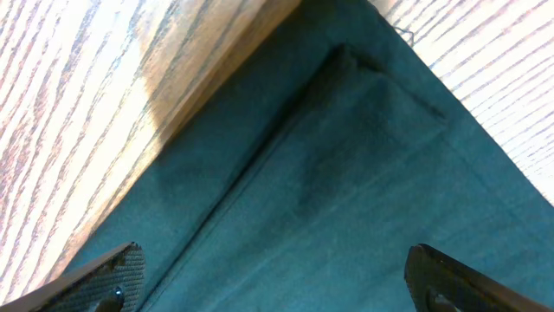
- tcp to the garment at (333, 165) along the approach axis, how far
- 69 mm
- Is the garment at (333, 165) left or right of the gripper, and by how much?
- Right 33 mm
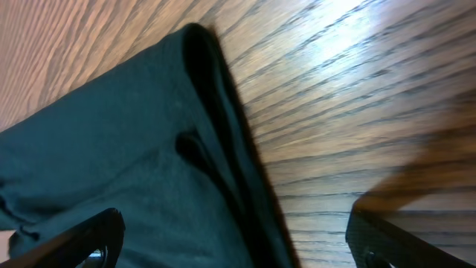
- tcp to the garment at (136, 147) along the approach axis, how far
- 59 mm
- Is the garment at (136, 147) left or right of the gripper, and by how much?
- Left 61 mm
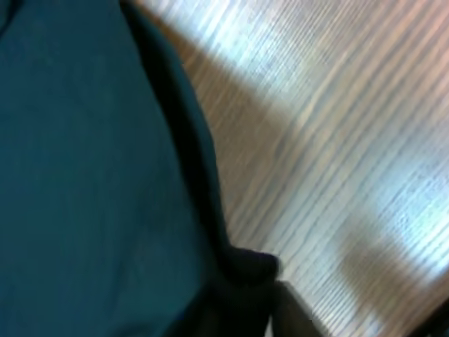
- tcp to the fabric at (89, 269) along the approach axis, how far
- 155 mm
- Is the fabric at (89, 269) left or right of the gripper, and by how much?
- Left 140 mm
